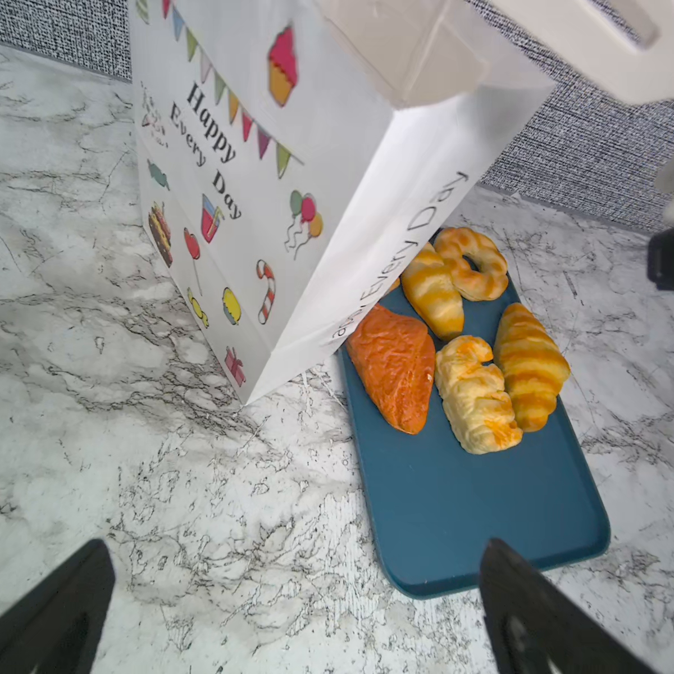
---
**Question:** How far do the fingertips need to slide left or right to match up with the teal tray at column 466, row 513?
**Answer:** Right 0.170 meters.

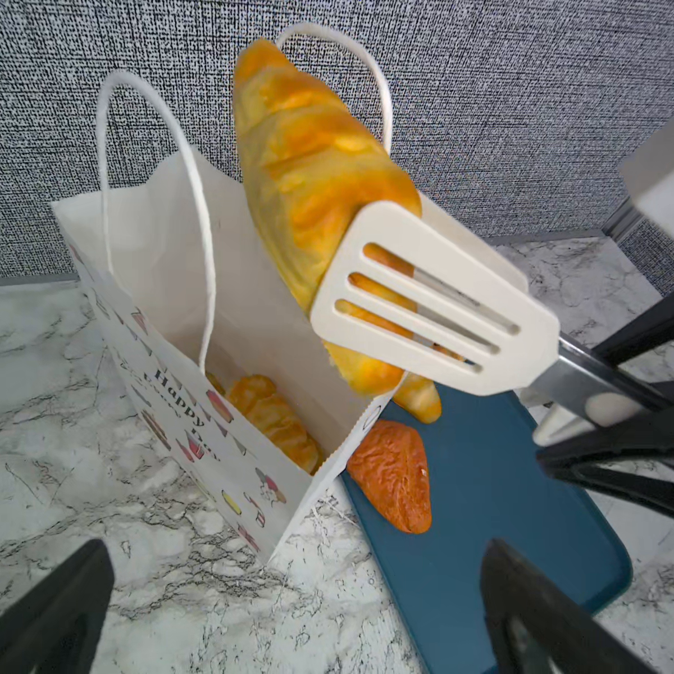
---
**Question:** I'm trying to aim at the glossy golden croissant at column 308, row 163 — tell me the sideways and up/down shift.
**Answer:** Right 0.008 meters, then up 0.082 meters.

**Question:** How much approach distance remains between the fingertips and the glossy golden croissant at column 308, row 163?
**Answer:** 0.084 meters.

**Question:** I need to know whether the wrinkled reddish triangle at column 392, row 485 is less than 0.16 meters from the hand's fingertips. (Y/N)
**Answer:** N.

